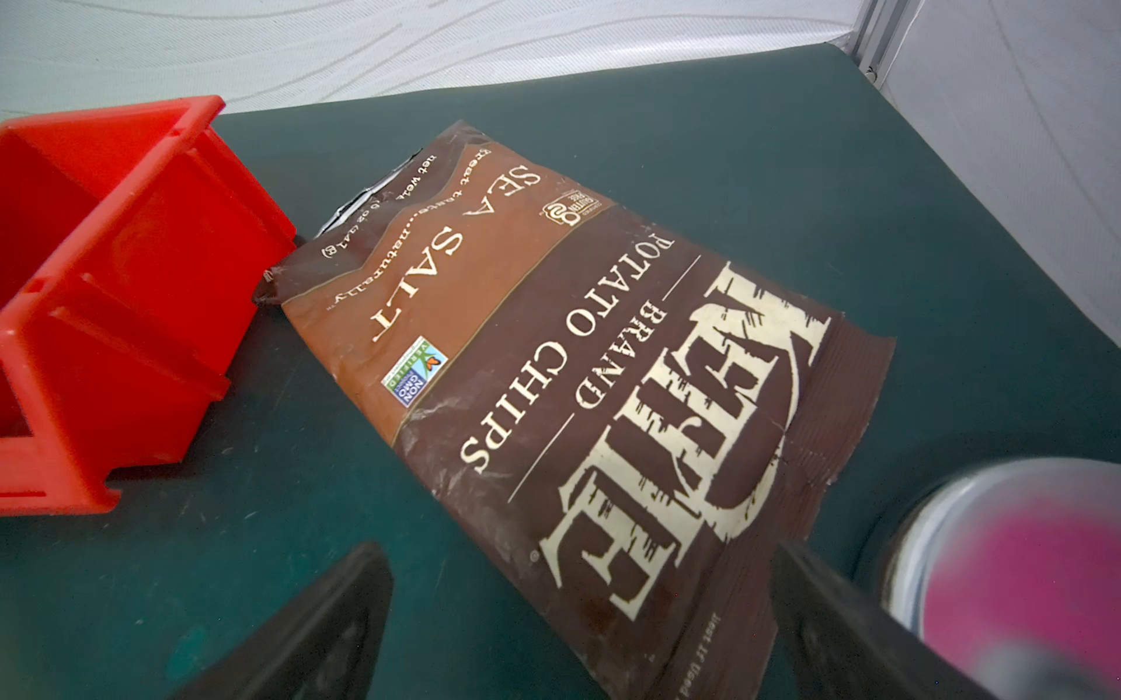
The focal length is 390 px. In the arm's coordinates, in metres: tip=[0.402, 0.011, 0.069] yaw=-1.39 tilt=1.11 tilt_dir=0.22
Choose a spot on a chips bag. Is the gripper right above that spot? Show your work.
Chips bag: at (579, 551)
Going straight down, the gripper lands at: (587, 592)
Gap right in the image ~ -0.003 m
Gap up in the image ~ 0.011 m
Image right, in the arm's axes = (cos(yaw), sin(yaw)) = (cos(-1.39), sin(-1.39)) = (0.180, -0.984)
Image up, in the arm's axes = (-sin(yaw), cos(yaw)) = (0.984, 0.180)
Move = gap right * image right + gap up * image up = -0.003 * (0.180, -0.984) + 0.011 * (0.984, 0.180) = (0.010, 0.005) m
New position = tip + move = (0.402, 0.011) + (0.010, 0.005) = (0.412, 0.016) m
Distance to move = sqrt(0.010**2 + 0.005**2) = 0.011 m
Lined up (within 0.02 m)? 0.011 < 0.02, so yes
